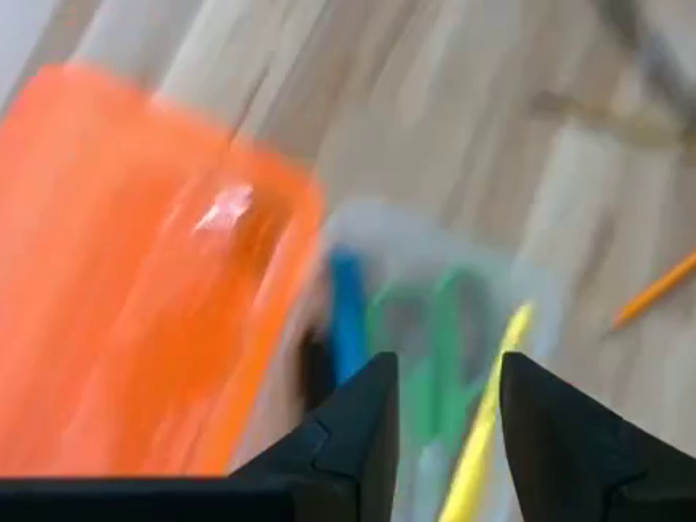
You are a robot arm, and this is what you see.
Input: Quick one: lateral offset from the jaws to the blue pen at <348, 303>?
[A] left: 1.7in
[B] right: 1.7in
Output: [A] left: 1.7in
Input: Could you estimate how far the yellow marker at <475, 454> is from the fingertips of the gripper?
[A] 7.3in
[B] 3.5in
[C] 1.7in
[D] 15.0in
Output: [A] 7.3in
Input: How far ahead of your fingertips is the blue pen at <348, 303>, counting only the way the gripper faces?
[A] 13.4in
[B] 6.2in
[C] 2.8in
Output: [B] 6.2in
